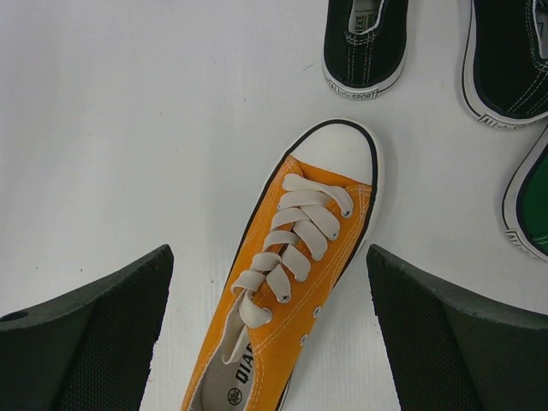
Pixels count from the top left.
If a scanner read this picture from top to bottom, which of the orange shoe seen at (317, 209) or the black canvas sneaker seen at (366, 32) would get scanned last?
1) the black canvas sneaker
2) the orange shoe
2
If the camera image were flipped horizontally, on which side of the green shoe seen at (526, 196) would the black canvas sneaker appear, left or right?
1) right
2) left
1
If the robot's leftward approach in the camera view was meant to end in line with the black canvas sneaker, which error did it make, overshot or stopped short?
1) overshot
2) stopped short
1
If the robot finishes with the green shoe seen at (526, 196) and moves on to the orange shoe seen at (317, 209), is its sideways motion in the image to the left or right?
1) left
2) right
1
